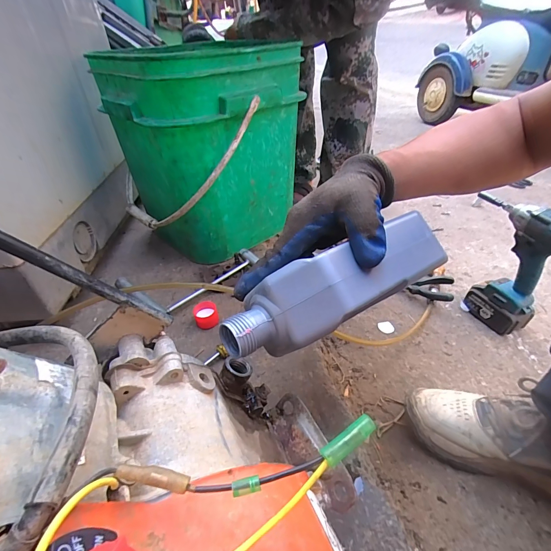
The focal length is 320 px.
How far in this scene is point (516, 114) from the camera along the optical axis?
33.8cm

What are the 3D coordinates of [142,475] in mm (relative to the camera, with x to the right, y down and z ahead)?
(-49, 73, 117)

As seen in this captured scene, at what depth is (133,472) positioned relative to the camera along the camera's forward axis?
4.64 inches

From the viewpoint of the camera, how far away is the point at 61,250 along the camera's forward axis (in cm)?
49.7

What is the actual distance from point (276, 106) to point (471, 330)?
0.583 metres

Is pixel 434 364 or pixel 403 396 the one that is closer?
pixel 403 396

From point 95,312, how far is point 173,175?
26.5 centimetres

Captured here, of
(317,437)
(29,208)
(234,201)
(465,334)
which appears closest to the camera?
(317,437)

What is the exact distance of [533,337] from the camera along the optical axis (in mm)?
670

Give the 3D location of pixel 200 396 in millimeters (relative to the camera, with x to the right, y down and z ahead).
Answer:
(-48, 77, 205)

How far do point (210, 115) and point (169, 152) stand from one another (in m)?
0.087

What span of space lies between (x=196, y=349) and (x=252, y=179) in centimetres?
31.8

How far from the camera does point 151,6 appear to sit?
153.1cm

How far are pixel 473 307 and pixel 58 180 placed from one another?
0.838m

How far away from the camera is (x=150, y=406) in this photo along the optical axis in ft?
0.616

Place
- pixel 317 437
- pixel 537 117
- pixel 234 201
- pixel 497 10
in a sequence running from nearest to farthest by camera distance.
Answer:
pixel 317 437, pixel 537 117, pixel 234 201, pixel 497 10

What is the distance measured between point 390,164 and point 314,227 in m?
0.109

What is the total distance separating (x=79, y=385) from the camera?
0.427 feet

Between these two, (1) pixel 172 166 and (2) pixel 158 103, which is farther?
(1) pixel 172 166

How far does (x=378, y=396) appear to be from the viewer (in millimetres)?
532

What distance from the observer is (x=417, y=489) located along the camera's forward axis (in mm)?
424

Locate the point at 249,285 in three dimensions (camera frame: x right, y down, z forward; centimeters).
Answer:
(-2.2, 0.9, 28.3)

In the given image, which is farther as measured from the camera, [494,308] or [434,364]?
[494,308]
